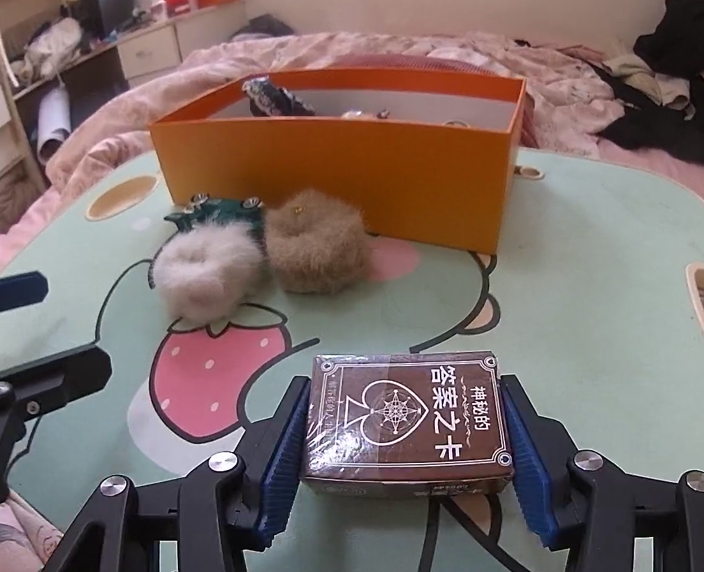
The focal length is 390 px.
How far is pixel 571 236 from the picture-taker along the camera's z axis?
199 millimetres

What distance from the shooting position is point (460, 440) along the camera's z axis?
0.304 feet

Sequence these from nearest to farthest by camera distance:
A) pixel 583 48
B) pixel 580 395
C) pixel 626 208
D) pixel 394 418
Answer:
pixel 394 418, pixel 580 395, pixel 626 208, pixel 583 48

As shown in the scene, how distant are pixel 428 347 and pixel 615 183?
0.216m

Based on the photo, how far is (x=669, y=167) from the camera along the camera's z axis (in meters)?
0.545

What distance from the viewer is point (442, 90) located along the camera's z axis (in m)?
0.257

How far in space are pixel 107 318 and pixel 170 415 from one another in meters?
0.087

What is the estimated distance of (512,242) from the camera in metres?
0.200

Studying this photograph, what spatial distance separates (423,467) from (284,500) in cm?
3.5

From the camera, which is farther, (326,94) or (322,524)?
(326,94)

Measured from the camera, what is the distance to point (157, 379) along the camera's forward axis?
156mm

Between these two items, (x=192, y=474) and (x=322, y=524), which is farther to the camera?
(x=322, y=524)

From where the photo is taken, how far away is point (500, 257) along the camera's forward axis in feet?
0.626

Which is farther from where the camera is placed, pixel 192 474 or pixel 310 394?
pixel 310 394

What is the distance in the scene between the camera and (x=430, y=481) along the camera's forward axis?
87 mm

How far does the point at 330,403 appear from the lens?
106 millimetres

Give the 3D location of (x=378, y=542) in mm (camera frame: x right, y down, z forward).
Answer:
(5, 77, 99)

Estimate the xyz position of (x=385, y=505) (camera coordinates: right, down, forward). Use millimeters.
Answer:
(9, 68, 109)

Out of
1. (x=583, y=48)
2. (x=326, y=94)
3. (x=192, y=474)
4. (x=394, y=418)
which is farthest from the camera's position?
(x=583, y=48)

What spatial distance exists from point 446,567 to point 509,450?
4.2cm

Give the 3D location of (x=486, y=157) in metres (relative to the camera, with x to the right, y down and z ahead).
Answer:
(0.058, -0.057, 0.158)

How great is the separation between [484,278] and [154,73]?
5.209ft

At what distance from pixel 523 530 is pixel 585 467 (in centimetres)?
4.8
